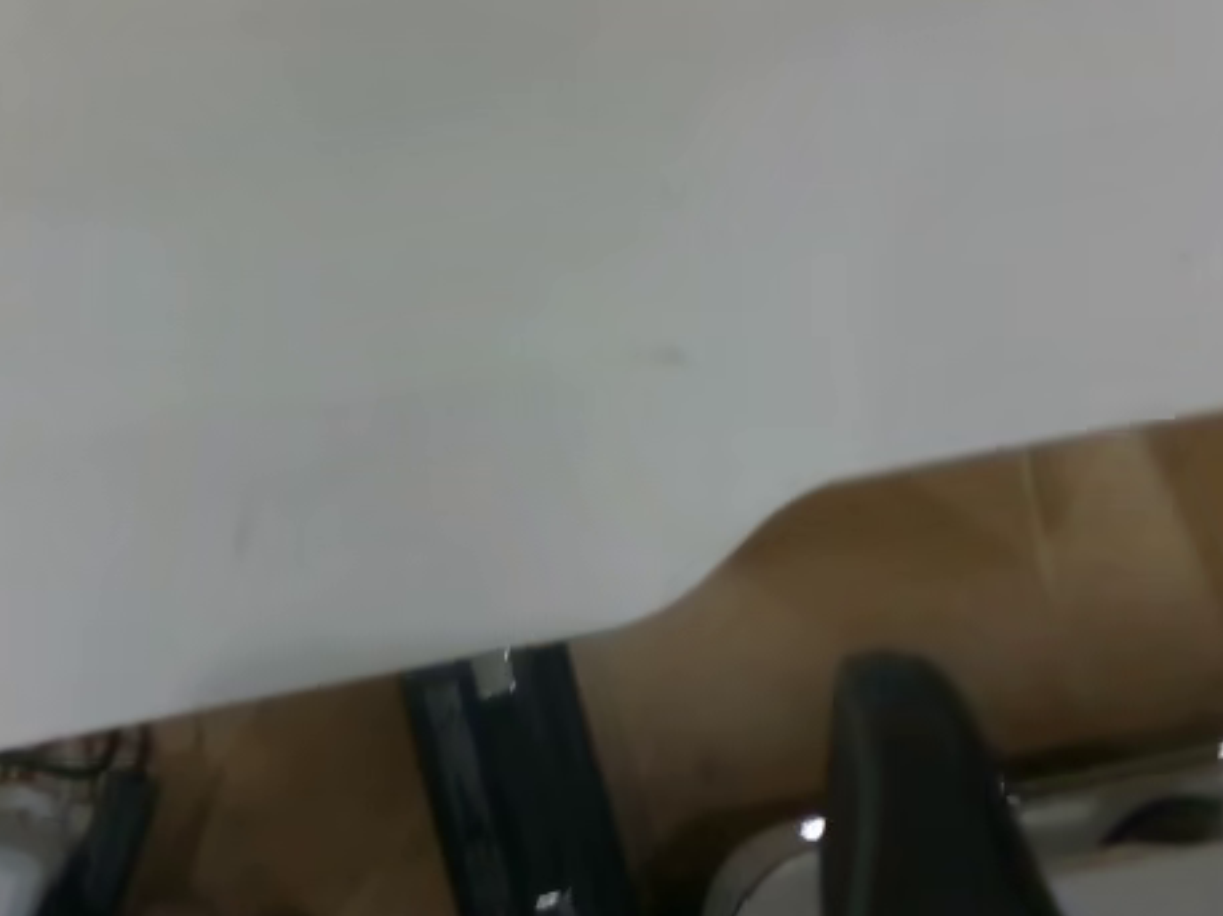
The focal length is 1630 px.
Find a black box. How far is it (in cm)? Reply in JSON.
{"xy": [503, 805], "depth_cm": 129.2}
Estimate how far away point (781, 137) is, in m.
0.400
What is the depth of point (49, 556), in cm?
38.6
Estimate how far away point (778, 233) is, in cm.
39.8
